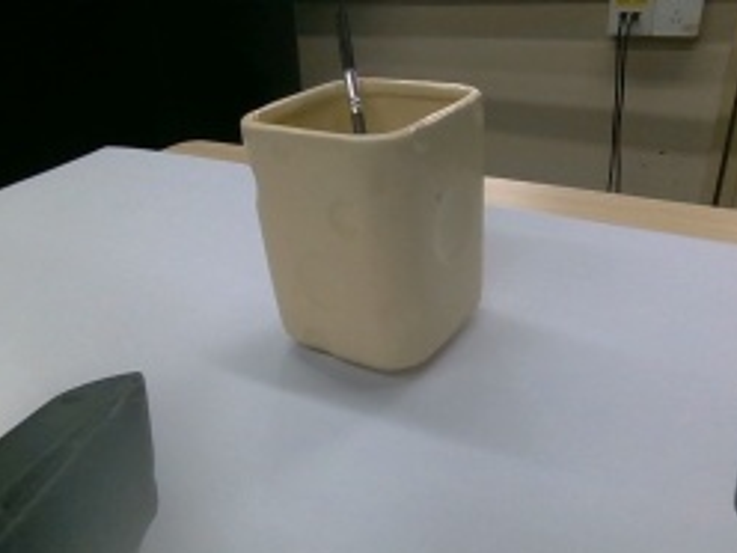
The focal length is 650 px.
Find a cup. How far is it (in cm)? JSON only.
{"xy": [369, 197], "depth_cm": 23.8}
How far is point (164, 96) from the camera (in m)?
1.066
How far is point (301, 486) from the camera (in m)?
0.241
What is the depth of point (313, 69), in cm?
169.5
